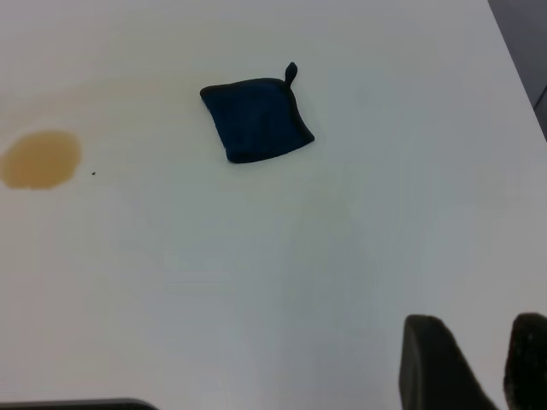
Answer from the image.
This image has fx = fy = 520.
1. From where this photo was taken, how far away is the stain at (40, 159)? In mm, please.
592mm
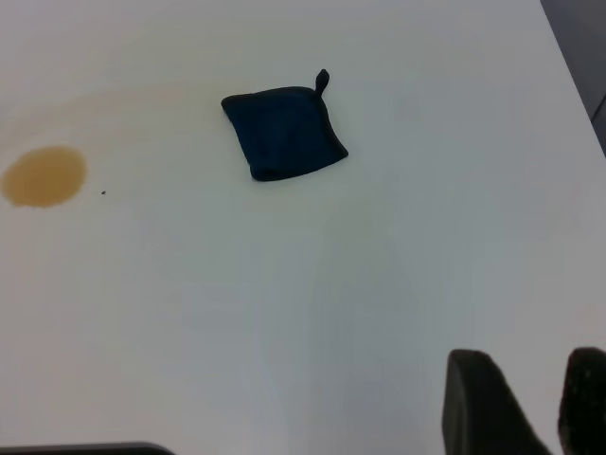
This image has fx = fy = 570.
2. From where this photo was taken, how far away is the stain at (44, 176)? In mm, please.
592mm
